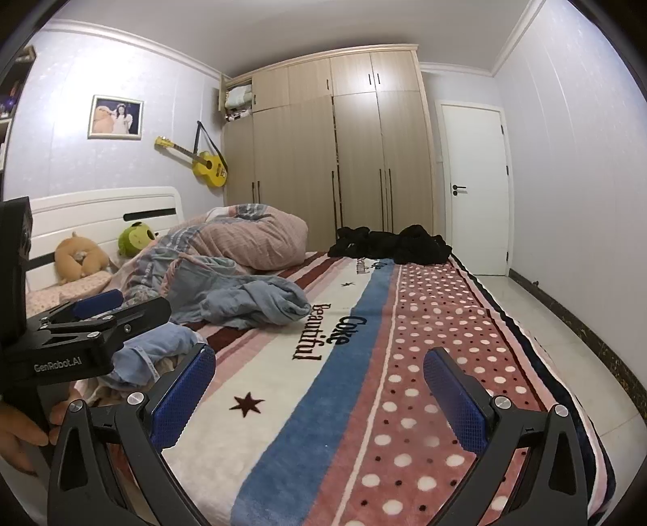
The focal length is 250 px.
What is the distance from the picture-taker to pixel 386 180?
6.692 feet

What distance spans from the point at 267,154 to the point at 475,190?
7.518 feet

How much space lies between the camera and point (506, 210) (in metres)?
2.196

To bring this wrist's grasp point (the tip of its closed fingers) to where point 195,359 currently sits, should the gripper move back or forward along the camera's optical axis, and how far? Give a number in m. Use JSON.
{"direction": "back", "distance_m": 0.035}

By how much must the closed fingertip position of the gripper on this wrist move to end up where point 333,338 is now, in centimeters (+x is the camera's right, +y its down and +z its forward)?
(3.1, 9.9, 39.5)

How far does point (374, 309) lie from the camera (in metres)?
0.643

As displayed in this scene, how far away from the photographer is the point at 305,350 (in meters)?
0.485

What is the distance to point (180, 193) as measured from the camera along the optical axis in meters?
1.952

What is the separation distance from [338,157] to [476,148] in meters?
1.639

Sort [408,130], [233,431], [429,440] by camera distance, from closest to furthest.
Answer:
[429,440] → [233,431] → [408,130]

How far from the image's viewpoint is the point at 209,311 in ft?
1.994

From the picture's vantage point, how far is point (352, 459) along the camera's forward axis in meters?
0.227

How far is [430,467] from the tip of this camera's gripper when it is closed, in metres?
0.223

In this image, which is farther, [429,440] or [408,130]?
[408,130]

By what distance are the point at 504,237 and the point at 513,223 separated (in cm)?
21.3

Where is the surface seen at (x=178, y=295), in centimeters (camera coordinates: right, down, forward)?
(-41.1, 5.9, 65.3)

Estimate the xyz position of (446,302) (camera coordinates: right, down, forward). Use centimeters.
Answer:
(35.8, 7.4, 62.8)

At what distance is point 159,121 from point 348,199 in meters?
1.902

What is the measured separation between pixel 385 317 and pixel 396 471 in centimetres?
42.5

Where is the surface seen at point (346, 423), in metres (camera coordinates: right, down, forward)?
(0.038, 0.195, 0.286)

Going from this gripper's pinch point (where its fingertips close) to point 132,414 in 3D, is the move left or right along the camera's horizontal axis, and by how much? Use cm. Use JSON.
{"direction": "left", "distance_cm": 6.2}

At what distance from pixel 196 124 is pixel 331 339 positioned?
2.565 m

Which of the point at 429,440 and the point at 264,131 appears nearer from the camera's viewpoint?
the point at 429,440

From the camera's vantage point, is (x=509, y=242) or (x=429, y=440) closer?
(x=429, y=440)

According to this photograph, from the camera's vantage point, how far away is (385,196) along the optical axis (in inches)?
82.12

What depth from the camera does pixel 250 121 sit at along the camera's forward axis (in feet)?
7.321

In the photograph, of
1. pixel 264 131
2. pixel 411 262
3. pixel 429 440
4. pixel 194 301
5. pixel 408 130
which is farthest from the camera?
pixel 264 131
